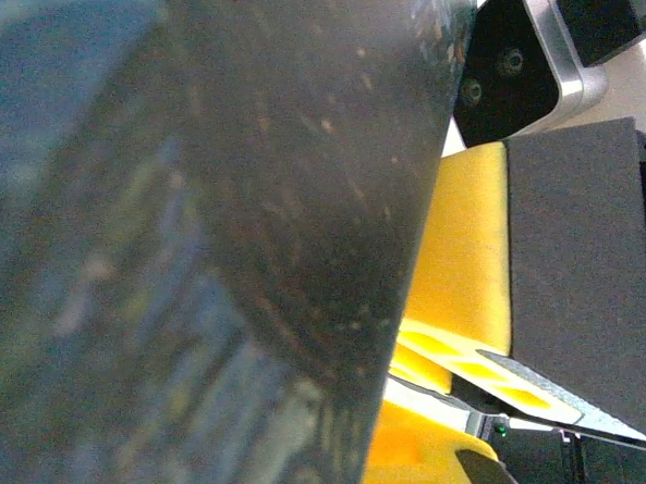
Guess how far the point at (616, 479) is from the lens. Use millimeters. 338 millimeters
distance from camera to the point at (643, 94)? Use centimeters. 12.0 centimeters
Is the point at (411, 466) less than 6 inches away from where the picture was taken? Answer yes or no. yes
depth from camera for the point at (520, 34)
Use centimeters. 12.7 centimeters
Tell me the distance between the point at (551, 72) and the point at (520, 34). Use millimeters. 16 millimeters
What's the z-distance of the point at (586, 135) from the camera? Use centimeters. 7.8 centimeters
